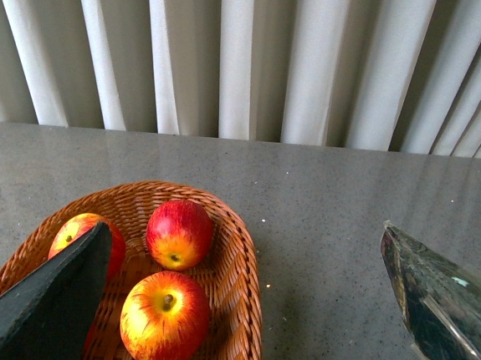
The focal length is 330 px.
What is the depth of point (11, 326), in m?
0.060
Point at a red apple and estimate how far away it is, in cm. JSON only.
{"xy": [166, 309], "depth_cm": 25.8}
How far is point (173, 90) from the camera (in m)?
0.619
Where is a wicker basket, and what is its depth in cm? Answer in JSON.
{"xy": [227, 274], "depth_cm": 33.9}
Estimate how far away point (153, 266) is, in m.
0.378
